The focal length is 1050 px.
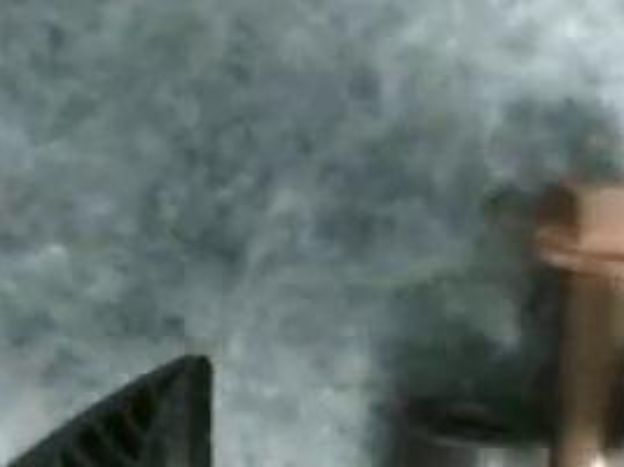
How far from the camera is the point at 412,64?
128 millimetres

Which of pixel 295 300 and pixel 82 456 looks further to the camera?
pixel 295 300

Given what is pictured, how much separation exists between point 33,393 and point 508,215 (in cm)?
6.4

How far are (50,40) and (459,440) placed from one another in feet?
0.226

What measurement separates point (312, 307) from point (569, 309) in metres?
0.031

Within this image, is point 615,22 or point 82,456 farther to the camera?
point 615,22

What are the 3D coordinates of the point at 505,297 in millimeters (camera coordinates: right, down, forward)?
(24, 8, 131)

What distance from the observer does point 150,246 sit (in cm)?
13.2

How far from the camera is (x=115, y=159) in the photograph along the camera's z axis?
131 mm

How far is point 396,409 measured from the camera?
0.438 ft

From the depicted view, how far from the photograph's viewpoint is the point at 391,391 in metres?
0.133

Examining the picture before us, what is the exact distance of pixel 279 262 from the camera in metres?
0.132

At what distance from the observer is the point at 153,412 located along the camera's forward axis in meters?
0.113

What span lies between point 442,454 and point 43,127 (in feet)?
0.205

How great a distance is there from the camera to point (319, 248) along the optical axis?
13.1 centimetres

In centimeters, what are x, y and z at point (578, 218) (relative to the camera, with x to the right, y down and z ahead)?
(3.0, -0.2, 11.9)

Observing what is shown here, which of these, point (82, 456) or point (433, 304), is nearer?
point (82, 456)
